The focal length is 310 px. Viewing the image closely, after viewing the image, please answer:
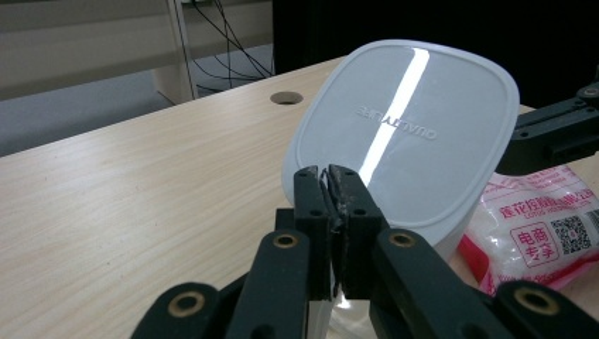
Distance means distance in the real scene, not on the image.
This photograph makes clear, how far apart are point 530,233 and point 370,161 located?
0.579 ft

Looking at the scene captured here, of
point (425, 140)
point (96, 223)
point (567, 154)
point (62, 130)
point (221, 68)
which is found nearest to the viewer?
point (425, 140)

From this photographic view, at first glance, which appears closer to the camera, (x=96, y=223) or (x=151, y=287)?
(x=151, y=287)

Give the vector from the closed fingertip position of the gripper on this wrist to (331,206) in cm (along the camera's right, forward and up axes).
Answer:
(0.0, -2.2, -0.4)

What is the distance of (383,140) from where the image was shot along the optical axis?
12.1 cm

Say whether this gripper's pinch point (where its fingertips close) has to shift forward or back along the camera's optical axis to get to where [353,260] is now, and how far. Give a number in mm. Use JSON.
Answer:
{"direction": "back", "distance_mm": 34}

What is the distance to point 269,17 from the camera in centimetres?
170.0

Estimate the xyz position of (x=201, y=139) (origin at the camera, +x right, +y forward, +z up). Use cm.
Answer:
(-15.4, 47.9, 4.8)

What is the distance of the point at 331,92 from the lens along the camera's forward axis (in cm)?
15.4

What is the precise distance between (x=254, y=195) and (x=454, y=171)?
25.6 centimetres

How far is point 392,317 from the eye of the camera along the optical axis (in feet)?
0.227

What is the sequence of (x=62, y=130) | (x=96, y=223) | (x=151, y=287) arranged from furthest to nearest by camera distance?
(x=62, y=130)
(x=96, y=223)
(x=151, y=287)

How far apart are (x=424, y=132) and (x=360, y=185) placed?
3.7 cm

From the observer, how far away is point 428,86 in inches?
4.83

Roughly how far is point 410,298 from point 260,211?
263 millimetres

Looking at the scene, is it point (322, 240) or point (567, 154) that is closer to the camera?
point (322, 240)

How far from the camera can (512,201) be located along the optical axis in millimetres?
244

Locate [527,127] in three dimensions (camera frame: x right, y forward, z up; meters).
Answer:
(0.109, 0.145, 0.020)

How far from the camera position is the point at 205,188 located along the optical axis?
36.7 centimetres

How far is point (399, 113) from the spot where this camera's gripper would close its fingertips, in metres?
0.044

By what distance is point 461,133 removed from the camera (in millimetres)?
104

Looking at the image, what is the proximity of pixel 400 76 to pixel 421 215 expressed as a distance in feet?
0.218

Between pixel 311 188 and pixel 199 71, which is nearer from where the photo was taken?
pixel 311 188

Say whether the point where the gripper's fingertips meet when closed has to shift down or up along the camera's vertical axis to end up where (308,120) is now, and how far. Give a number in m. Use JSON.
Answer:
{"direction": "up", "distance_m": 0.032}

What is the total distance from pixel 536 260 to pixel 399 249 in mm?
196

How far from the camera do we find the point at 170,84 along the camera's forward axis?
146.8cm

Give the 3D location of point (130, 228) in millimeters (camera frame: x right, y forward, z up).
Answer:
(-189, 341, -65)
